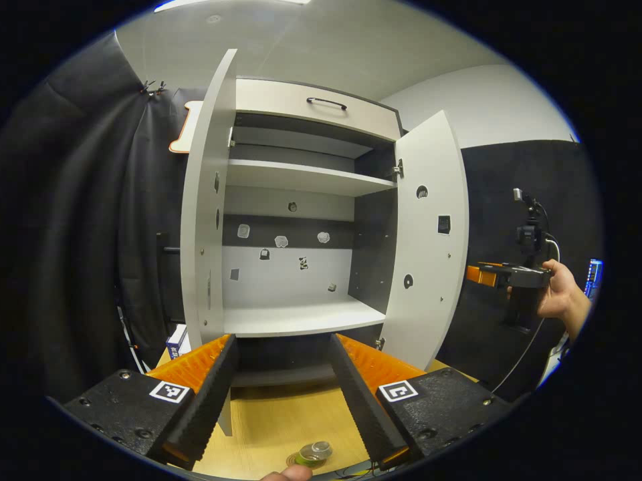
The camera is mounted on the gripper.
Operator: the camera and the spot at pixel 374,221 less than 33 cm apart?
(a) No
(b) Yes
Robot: a
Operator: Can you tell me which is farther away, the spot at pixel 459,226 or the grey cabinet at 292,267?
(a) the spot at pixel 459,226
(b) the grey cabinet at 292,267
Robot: b
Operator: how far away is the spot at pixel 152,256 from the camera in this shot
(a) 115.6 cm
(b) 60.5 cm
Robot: b
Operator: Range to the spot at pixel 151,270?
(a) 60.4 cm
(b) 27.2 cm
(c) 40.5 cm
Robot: a
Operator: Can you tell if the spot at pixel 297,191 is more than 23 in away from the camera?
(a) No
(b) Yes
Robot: b
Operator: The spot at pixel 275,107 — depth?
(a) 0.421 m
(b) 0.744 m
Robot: a
